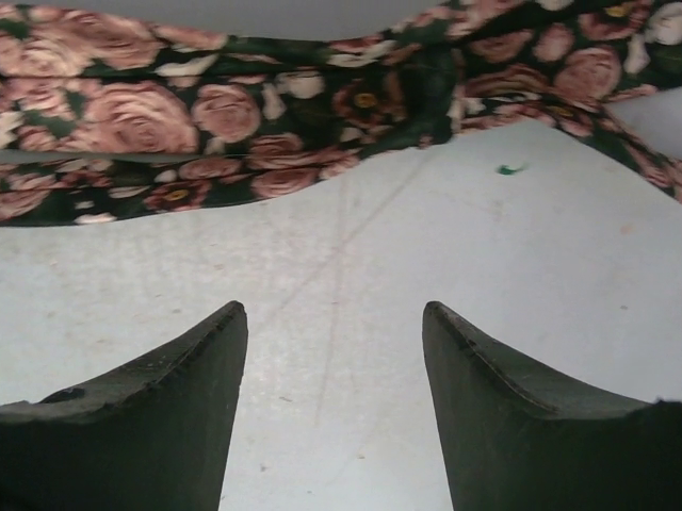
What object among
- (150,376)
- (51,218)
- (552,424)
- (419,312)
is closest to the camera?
(552,424)

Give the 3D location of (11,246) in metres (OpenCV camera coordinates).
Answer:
(-0.145, -0.004, 0.198)

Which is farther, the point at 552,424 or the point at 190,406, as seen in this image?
the point at 190,406

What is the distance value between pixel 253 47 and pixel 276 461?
0.737 feet

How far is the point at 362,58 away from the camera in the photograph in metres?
0.156

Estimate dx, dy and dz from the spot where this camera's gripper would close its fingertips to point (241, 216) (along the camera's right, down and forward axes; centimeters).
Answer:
(-4.0, -3.5, 4.6)

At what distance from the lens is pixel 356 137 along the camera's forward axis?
17.3cm

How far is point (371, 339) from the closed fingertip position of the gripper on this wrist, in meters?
0.085

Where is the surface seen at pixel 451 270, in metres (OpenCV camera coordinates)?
(0.051, 0.007, 0.212)

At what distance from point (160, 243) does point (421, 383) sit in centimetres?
14.9

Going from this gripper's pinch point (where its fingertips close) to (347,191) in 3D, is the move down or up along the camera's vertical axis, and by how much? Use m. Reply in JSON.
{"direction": "up", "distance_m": 0.045}

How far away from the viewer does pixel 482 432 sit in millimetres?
88

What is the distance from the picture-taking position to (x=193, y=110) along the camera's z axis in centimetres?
16.7

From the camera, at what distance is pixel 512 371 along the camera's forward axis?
0.285ft

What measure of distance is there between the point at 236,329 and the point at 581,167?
0.505ft

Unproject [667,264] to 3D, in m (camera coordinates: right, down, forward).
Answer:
(0.153, 0.004, 0.214)

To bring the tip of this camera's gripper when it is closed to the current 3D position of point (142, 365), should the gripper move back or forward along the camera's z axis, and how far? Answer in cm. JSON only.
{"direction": "back", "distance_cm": 5.7}

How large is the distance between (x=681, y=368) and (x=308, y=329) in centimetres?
20.1

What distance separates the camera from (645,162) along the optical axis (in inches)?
5.81

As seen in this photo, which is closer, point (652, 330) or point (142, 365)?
point (142, 365)

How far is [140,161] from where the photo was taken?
0.586 ft

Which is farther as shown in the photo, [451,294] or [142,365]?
[451,294]

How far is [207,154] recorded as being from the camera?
177 millimetres

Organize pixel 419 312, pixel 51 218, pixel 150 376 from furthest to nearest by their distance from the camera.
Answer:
pixel 419 312
pixel 51 218
pixel 150 376

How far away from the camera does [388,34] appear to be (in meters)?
0.150

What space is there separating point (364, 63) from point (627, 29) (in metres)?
0.091

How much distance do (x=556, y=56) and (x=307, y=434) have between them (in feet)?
0.722
